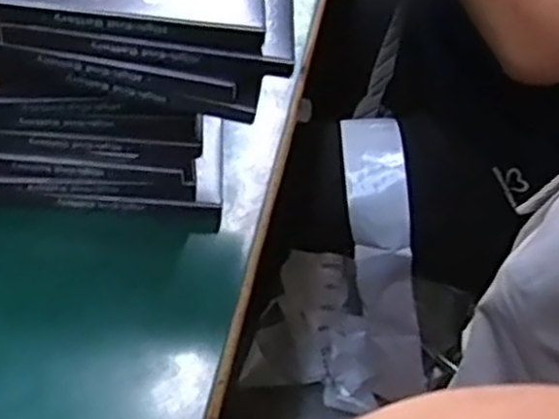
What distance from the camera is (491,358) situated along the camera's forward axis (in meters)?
0.518

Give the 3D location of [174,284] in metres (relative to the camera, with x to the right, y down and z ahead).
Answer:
(-0.058, 0.040, 0.412)

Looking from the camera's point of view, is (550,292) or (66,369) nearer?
(66,369)

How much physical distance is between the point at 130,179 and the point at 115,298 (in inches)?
2.57

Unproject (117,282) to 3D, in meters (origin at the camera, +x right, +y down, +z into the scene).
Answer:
(-0.088, 0.039, 0.407)

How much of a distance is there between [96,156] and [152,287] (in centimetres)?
7.7

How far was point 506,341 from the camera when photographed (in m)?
0.496

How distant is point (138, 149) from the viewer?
1.326 ft

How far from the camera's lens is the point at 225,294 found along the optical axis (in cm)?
41.2

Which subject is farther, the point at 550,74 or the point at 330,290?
the point at 330,290

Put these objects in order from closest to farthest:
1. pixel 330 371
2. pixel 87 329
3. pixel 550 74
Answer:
pixel 87 329, pixel 550 74, pixel 330 371

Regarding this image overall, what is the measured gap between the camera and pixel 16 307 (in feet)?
1.257

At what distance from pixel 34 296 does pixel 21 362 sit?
3.7cm

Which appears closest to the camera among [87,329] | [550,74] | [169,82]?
[169,82]

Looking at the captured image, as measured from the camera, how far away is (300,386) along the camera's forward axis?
1.239m

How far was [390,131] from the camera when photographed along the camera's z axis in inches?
33.47

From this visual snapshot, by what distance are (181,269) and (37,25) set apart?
15.9 cm

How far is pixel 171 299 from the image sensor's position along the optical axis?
407mm

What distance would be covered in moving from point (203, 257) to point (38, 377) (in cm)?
10.8

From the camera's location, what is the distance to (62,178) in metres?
0.406

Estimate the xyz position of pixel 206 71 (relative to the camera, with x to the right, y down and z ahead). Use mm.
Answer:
(-34, -64, 344)

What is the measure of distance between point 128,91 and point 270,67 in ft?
0.232

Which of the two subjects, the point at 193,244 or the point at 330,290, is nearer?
the point at 193,244
